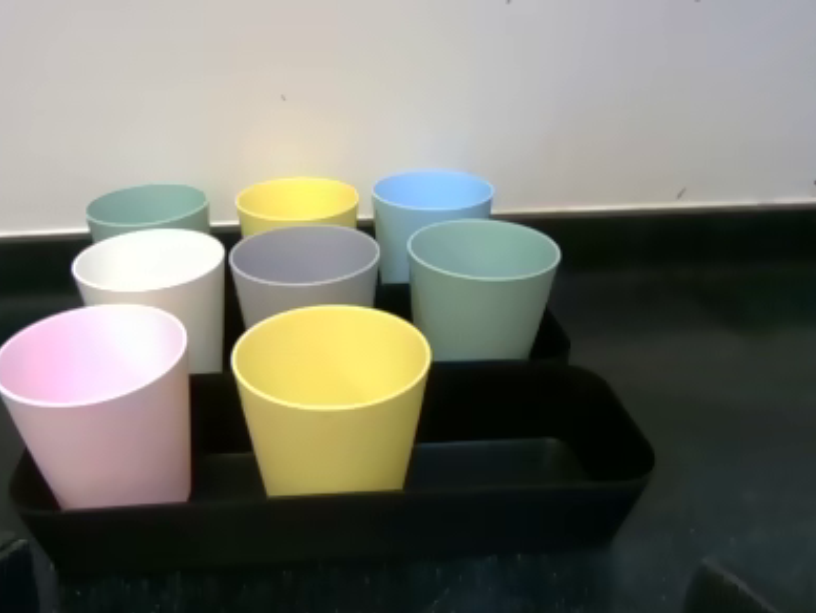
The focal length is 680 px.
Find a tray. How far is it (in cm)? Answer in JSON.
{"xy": [540, 464], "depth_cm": 33.6}
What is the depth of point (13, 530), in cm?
31.1
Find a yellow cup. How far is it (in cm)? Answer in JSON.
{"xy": [330, 364], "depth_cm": 29.3}
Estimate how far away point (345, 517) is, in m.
0.27
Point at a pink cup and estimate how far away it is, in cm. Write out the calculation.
Pixel: (93, 366)
Endpoints: (89, 307), (93, 507)
Size in pixels = √((93 - 89)² + (507 - 307)²) = 200 px
Actual size ≈ 8.6 cm
Distance from the camera = focal length · actual size / size in pixels = 680 · 8.6 / 200 = 29.2 cm
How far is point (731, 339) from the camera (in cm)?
43.0
